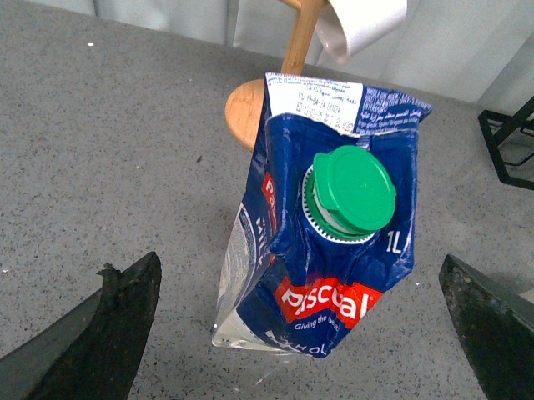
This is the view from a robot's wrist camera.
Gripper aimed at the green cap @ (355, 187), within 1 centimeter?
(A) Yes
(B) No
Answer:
B
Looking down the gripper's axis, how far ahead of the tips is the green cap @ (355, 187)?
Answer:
0.7 inches
